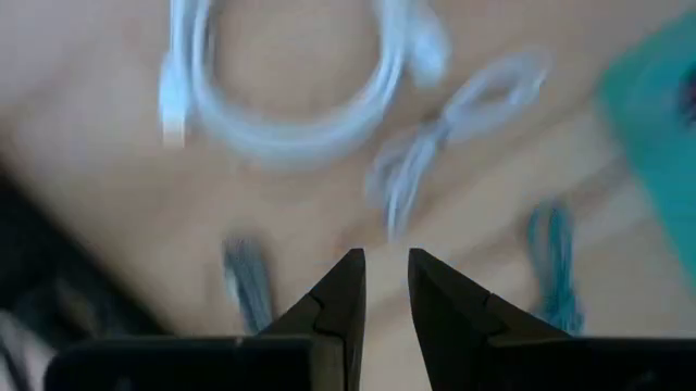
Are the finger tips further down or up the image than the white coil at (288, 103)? down
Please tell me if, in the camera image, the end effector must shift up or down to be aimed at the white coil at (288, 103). up
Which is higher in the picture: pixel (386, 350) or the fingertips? the fingertips
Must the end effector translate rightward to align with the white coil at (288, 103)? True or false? false
